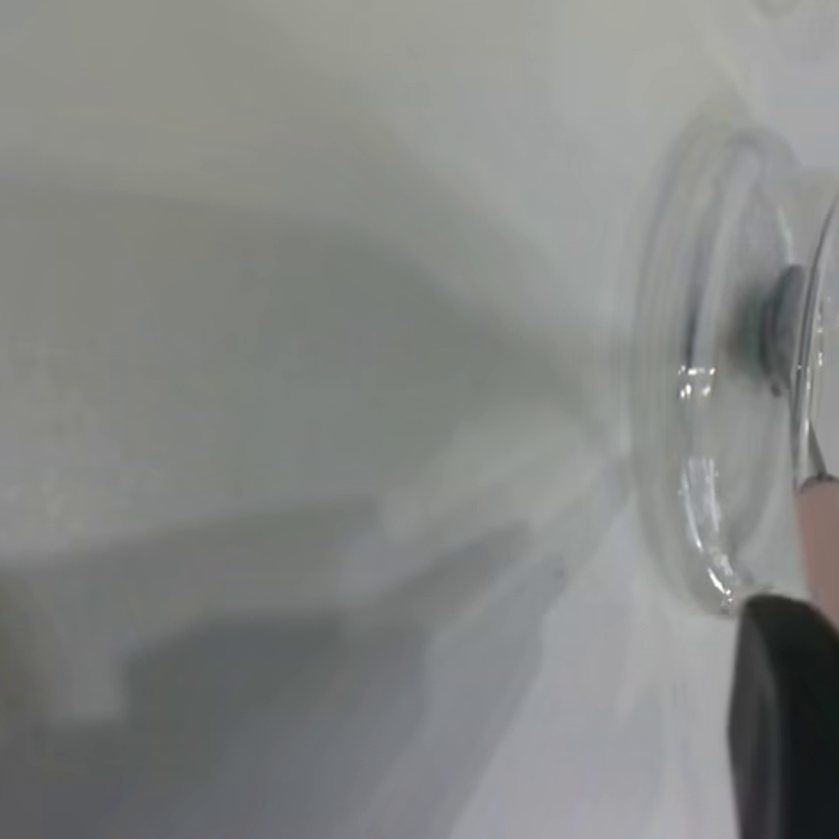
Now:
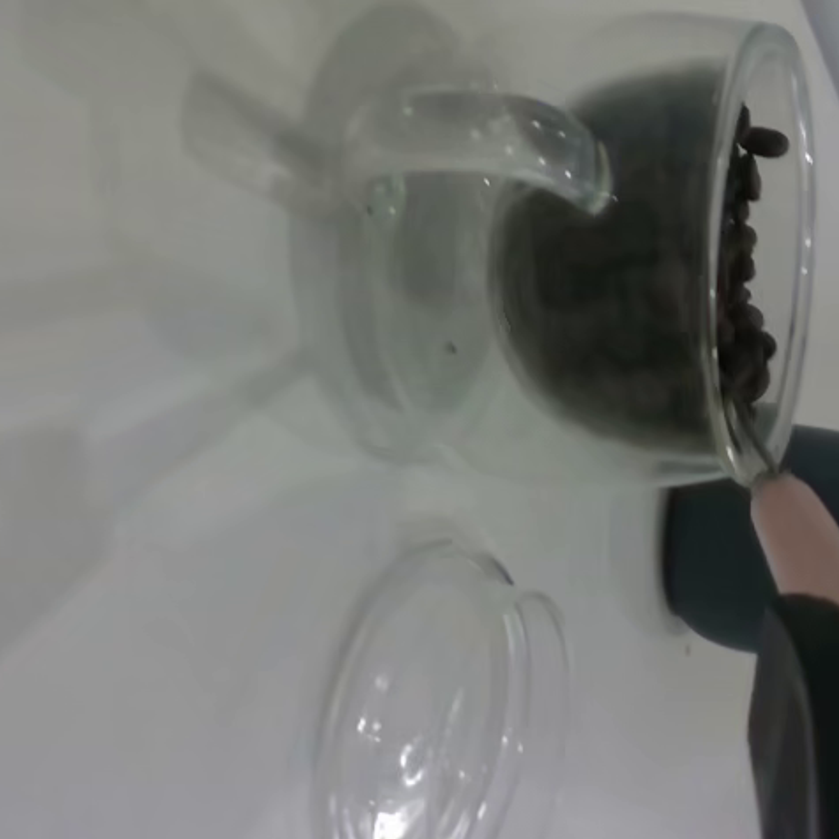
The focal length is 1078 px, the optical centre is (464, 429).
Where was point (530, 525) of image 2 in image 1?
[816, 191]
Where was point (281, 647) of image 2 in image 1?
[637, 151]
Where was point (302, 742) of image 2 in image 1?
[649, 289]
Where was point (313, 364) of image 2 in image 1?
out of view
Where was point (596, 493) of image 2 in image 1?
out of view
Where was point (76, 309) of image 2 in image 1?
out of view
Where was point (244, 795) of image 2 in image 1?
[603, 314]
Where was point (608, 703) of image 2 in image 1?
out of view
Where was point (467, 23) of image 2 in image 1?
out of view
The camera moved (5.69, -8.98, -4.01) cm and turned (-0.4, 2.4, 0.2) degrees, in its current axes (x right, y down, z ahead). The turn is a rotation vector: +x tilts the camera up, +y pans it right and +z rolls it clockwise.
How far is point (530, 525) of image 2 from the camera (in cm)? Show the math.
In image 1: (816, 191)
Lens distortion: small
With the camera's turn undone = (816, 191) rotated by (0.4, -2.4, -0.2) degrees = (766, 185)
Disparity in y = 185 − 525 = -340 px
Pixels from centre = 185 − 429 = -244 px
Depth = (focal length × move down − pixels from centre × move ahead) / disparity = (1078 × (-8.98) − (-244) × (-4.01)) / (-340) = (-9680.44 − 978.44) / (-340) = -10658.88 / (-340) = 31.3 cm
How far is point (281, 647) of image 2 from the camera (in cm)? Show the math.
In image 1: (637, 151)
Lens distortion: small
With the camera's turn undone = (637, 151) rotated by (0.4, -2.4, -0.2) degrees = (590, 144)
Disparity in y = 144 − 647 = -503 px
Pixels from centre = 144 − 429 = -285 px
Depth = (focal length × move down − pixels from centre × move ahead) / disparity = (1078 × (-8.98) − (-285) × (-4.01)) / (-503) = (-9680.44 − 1142.85) / (-503) = -10823.29 / (-503) = 21.5 cm
